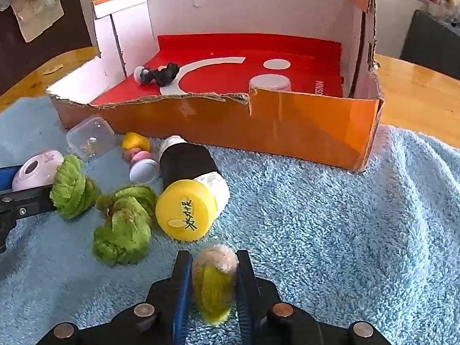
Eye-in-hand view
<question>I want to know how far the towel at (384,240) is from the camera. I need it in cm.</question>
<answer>Roughly 12 cm.</answer>
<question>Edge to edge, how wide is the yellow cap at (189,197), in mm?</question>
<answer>Probably around 30 mm.</answer>
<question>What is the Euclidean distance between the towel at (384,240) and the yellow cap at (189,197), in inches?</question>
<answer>Looks like 4 in.</answer>
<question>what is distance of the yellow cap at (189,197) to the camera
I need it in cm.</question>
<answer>Estimated at 12 cm.</answer>
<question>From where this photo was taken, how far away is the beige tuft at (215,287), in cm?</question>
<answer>Maybe 10 cm.</answer>
